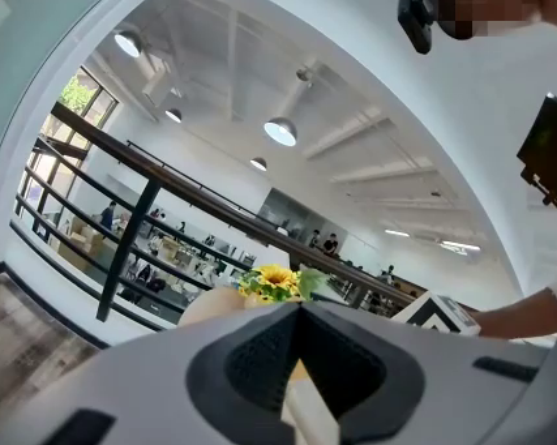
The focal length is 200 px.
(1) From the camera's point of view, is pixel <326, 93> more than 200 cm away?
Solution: Yes.
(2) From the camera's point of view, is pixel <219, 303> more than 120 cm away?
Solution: No.
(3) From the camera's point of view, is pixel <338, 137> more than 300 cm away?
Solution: Yes.
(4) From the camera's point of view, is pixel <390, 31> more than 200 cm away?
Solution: No.
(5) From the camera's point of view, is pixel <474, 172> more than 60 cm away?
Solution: Yes.
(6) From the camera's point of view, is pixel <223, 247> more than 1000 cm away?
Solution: No.
